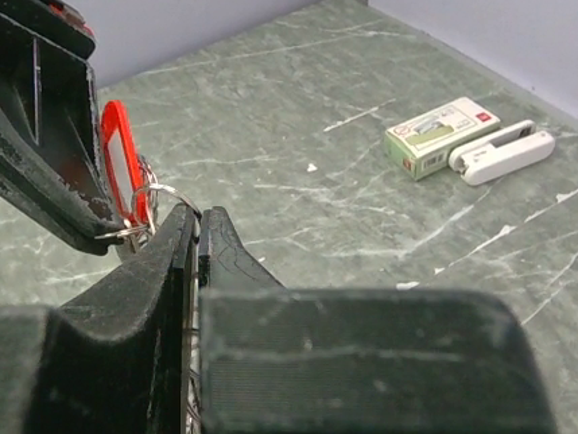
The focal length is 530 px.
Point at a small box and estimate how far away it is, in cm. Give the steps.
Pixel: (421, 143)
Edge pixels: (392, 160), (488, 111)
Size in pixels = √((488 - 392)² + (160 - 111)²) = 108 px
Real size ≈ 11.7 cm
Depth = focal length × real size / size in pixels = 530 × 11.7 / 108 = 57.4 cm
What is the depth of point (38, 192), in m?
0.154
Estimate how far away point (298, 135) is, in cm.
65.4
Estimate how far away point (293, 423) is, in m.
0.029
